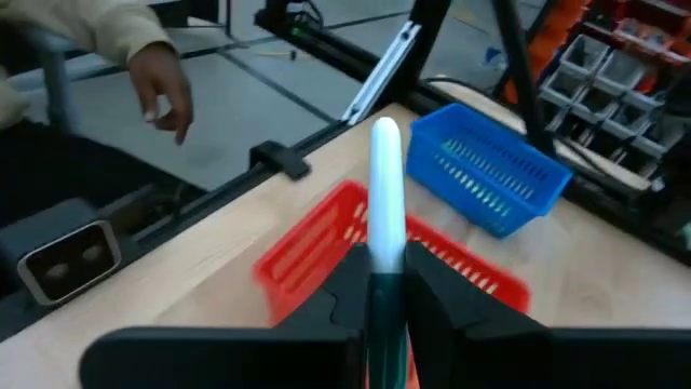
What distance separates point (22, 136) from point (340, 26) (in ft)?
9.716

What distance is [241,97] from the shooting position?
75.52 inches

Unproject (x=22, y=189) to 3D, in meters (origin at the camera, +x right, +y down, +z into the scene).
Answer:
(-0.436, -0.008, 0.461)

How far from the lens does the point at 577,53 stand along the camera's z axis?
174.8 cm

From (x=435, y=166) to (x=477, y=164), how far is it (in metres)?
0.101

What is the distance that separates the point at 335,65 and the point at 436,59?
266.0 cm

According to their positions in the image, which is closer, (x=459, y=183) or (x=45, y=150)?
(x=459, y=183)

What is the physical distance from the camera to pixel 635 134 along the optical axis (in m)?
1.653

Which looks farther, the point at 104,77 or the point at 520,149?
the point at 104,77

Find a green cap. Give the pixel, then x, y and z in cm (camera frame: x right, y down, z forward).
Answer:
(388, 313), at (1.1, 3.1, 9.0)

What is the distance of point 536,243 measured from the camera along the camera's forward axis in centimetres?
36.3

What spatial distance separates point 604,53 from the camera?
5.436 feet

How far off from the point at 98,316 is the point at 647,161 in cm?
219.3

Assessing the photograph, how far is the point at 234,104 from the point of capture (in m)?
1.855

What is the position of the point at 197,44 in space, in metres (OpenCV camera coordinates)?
(-0.968, -0.970, 2.223)

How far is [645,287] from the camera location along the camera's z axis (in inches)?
13.97

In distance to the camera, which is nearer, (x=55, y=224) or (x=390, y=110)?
(x=55, y=224)

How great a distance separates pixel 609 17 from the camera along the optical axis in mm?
1680
